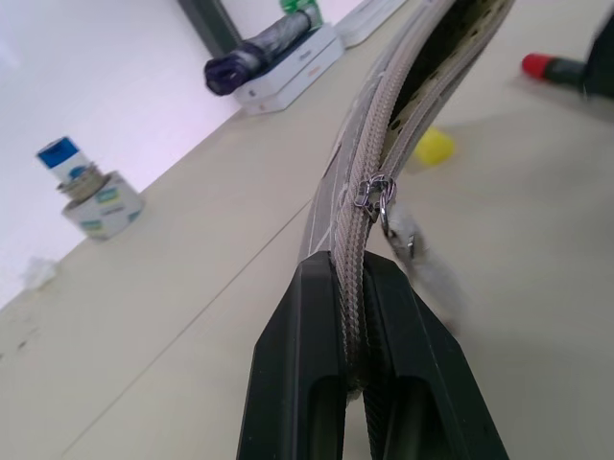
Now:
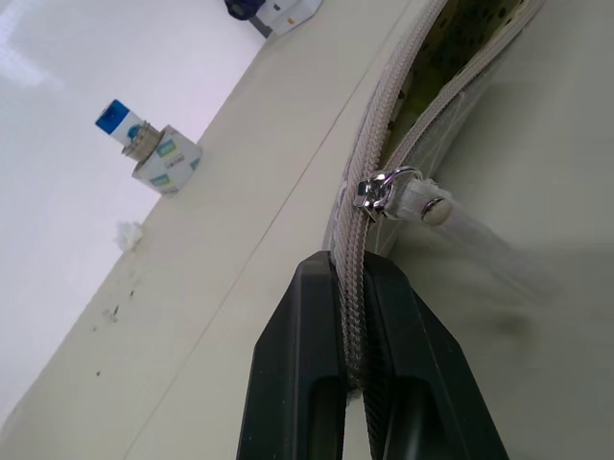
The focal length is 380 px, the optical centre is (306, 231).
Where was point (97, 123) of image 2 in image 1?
[39, 155]
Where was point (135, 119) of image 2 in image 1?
[82, 160]
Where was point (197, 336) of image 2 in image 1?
[83, 422]
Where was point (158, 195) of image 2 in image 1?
[83, 238]
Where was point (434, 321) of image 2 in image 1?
on the gripper
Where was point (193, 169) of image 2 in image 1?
[130, 221]
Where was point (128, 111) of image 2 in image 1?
[76, 151]
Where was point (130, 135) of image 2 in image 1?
[72, 175]
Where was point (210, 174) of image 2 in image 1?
[146, 233]
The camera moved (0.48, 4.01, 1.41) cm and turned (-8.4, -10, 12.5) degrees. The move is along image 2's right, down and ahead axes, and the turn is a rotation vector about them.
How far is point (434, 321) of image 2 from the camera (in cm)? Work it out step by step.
Match in image 1: it moves with the camera, so can't triangulate
Estimated depth ≈ 6.7 cm
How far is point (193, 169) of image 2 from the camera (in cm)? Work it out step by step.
Match in image 1: (130, 221)
Lens distortion: small
Corrected for the turn = (130, 221) rotated by (8.4, 10, -12.5) degrees = (200, 197)
Disparity in y = 197 - 169 = 28 px
Pixels from centre = 197 - 231 = -34 px
Depth = (focal length · move down - pixels from centre · move ahead) / disparity = (380 · 4.01 - (-34) · 1.41) / 28 = (1523.8 - (-47.94)) / 28 = 1571.74 / 28 = 56.1 cm
